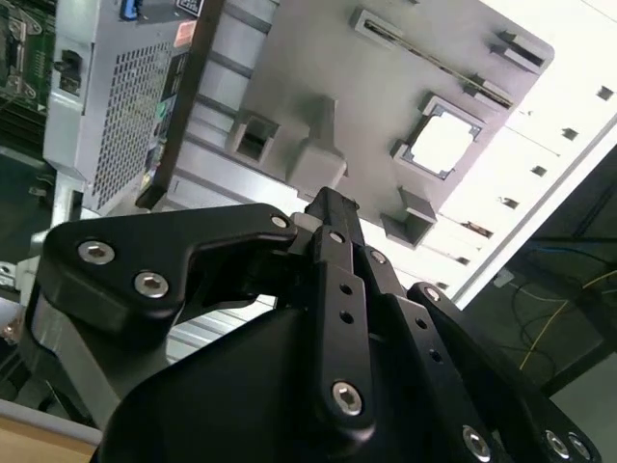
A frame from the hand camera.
Input: Range to the surface at column 332, row 172?
Output: Looks like 8.7in.
Input: Range to the surface at column 487, row 243?
Output: Looks like 16.1in.
Input: Range to the surface at column 31, row 36?
Output: Looks like 12.2in.
